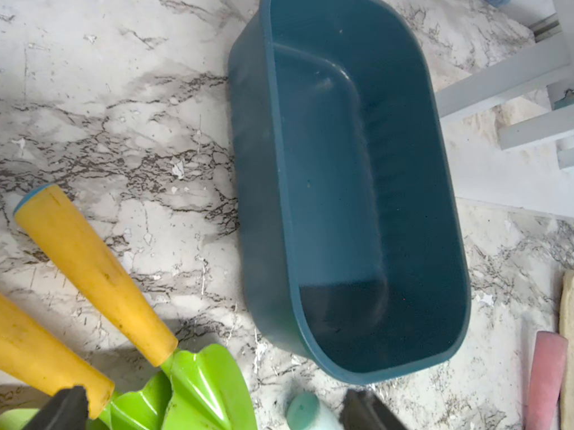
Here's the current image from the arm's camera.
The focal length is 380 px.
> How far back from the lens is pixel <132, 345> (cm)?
20.0 centimeters
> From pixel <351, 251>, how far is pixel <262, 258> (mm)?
119 millimeters
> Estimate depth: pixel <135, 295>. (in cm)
18.1 centimeters
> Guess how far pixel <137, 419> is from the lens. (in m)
0.173 meters
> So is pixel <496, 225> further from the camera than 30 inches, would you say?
nope
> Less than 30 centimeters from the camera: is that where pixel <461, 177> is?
nope
